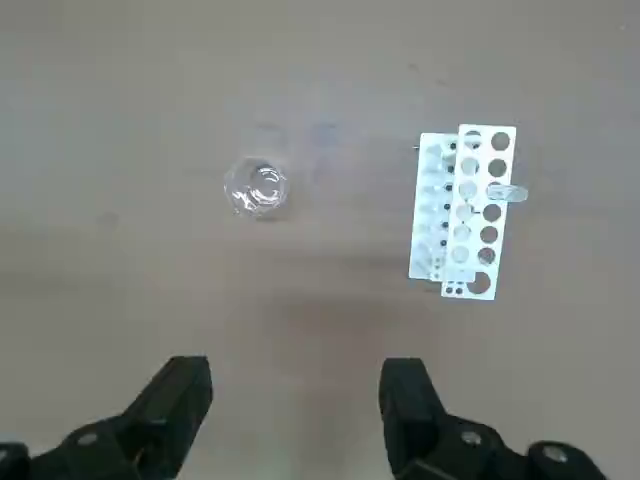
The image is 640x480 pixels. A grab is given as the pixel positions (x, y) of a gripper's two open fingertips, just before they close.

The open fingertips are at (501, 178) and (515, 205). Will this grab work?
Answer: Yes

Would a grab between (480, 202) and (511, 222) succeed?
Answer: No

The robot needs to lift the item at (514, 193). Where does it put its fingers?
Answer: [[491, 184], [524, 202]]

